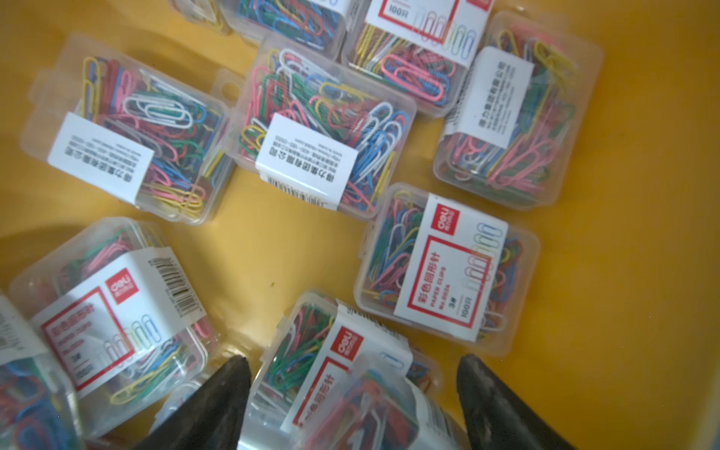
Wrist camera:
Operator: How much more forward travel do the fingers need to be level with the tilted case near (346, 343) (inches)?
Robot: 0.2 inches
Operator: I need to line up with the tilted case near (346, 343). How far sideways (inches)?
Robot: Left 0.1 inches
